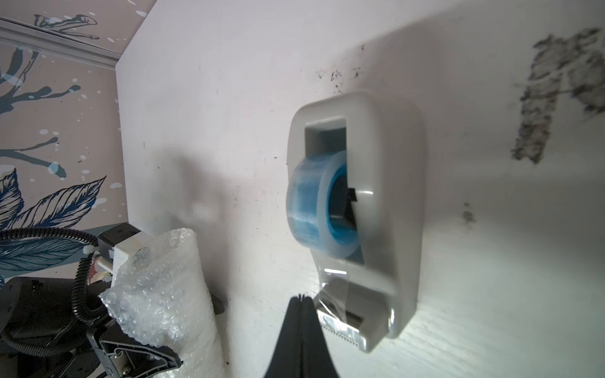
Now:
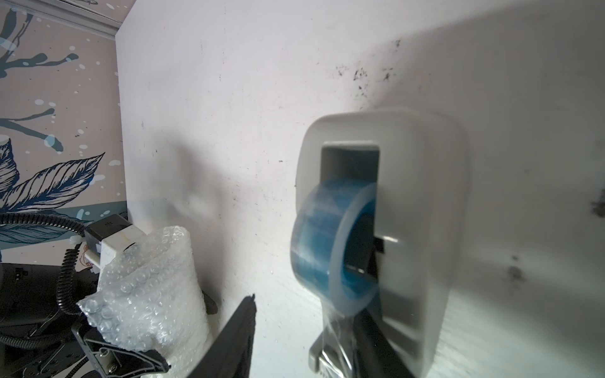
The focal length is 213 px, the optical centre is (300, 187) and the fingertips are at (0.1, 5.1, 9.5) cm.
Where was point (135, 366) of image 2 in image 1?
[148, 366]
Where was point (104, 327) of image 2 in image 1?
[123, 319]
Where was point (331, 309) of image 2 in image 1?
[325, 255]
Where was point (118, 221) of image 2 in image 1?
[129, 229]
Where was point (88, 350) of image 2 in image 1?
[102, 353]
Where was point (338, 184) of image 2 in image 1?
[319, 156]
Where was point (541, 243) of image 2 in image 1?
[483, 188]
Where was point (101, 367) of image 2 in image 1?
[116, 369]
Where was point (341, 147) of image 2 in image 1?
[319, 127]
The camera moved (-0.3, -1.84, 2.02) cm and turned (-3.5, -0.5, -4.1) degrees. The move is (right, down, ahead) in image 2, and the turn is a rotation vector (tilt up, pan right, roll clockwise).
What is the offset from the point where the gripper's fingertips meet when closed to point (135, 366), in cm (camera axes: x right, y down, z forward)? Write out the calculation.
Same point in image 1: (148, 366)
Lens distortion: small
With the camera's turn undone = (148, 366) rotated by (3.5, 0.5, 4.1) degrees = (146, 333)
Parallax in y = 333 - 366 = -33 px
Pixels from centre = 333 - 187 = 146 px
Depth = (focal length · move down - pixels from centre · move ahead) / parallax = (213 · (-1.84) - 146 · 2.02) / (-33) = (-391.92 - 294.92) / (-33) = -686.84 / (-33) = 20.8 cm
Right of the camera ≈ -16.2 cm
Down from the camera ≈ 16.5 cm
From the fingertips = (right, down, depth) - fingertips = (-16.2, 16.5, 20.8) - (0.1, 5.1, 9.5) = (-16.3, 11.4, 11.3) cm
Between the fingers? no
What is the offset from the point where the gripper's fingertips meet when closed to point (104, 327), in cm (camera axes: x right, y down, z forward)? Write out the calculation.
Same point in image 1: (123, 319)
Lens distortion: small
With the camera's turn undone = (123, 319) rotated by (3.5, 0.5, 4.1) degrees = (124, 289)
Parallax in y = 289 - 327 = -38 px
Pixels from centre = 289 - 187 = 102 px
Depth = (focal length · move down - pixels from centre · move ahead) / parallax = (213 · (-1.84) - 102 · 2.02) / (-38) = (-391.92 - 206.04) / (-38) = -597.96 / (-38) = 15.7 cm
Right of the camera ≈ -14.5 cm
Down from the camera ≈ 9.7 cm
From the fingertips = (right, down, depth) - fingertips = (-14.5, 9.7, 15.7) - (0.1, 5.1, 9.5) = (-14.6, 4.6, 6.2) cm
Between the fingers? no
